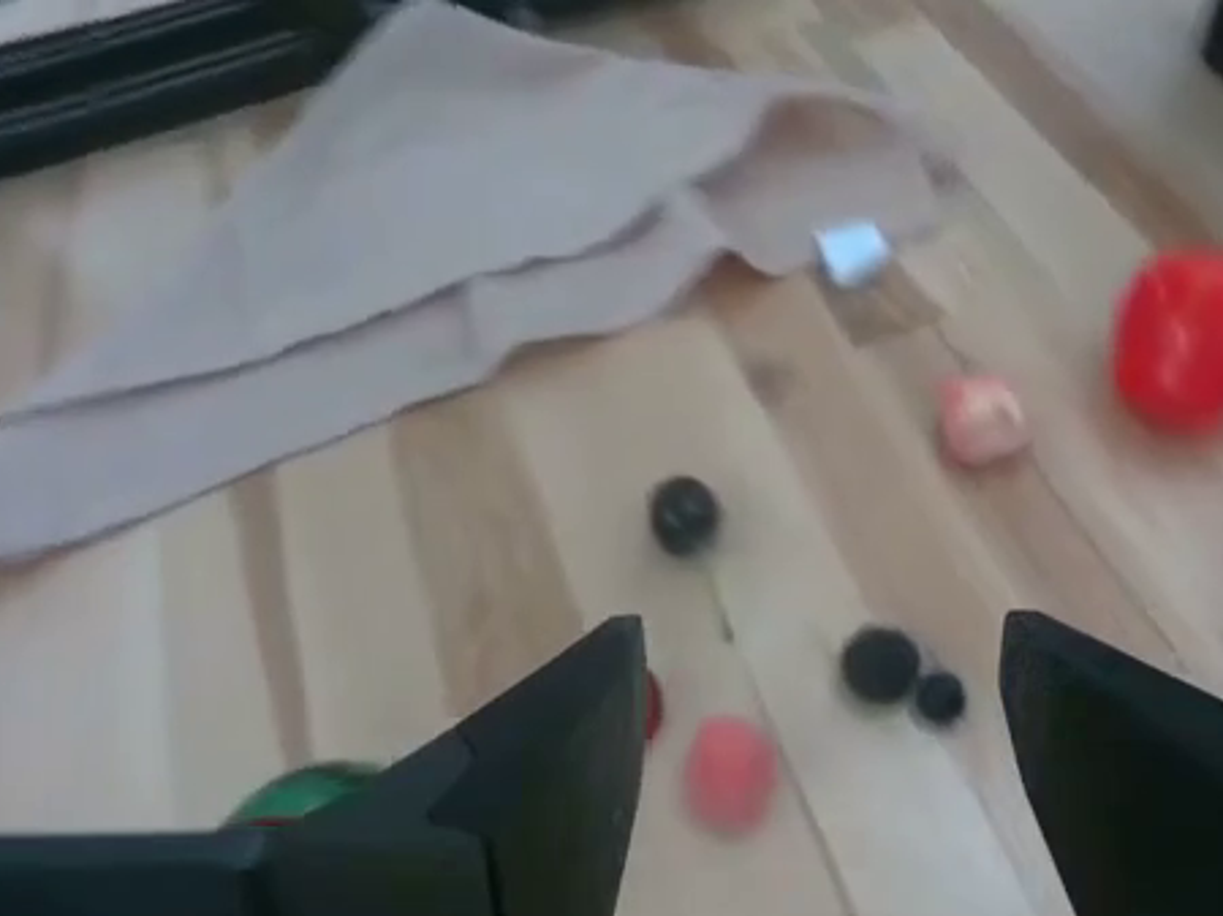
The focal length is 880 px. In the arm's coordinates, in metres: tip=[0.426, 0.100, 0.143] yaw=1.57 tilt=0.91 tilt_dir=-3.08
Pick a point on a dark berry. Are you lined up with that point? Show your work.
Dark berry: at (881, 656)
Spot straight below the gripper: (821, 856)
Offset right in the picture: about 0.020 m
Offset up in the picture: about 0.053 m
Picture right, in the arm's axes = (cos(yaw), sin(yaw)) = (cos(1.57), sin(1.57)) = (0.001, 1.000)
Picture up, in the arm's axes = (-sin(yaw), cos(yaw)) = (-1.000, 0.001)
Move = offset right * picture right + offset up * picture up = 0.020 * (0.001, 1.000) + 0.053 * (-1.000, 0.001) = (-0.053, 0.020) m
New position = tip + move = (0.426, 0.100) + (-0.053, 0.020) = (0.373, 0.120) m
Length of the move = sqrt((-0.053)^2 + 0.020^2) = 0.057 m
Lined up (within 0.02 m)? 0.057 >= 0.02, so no
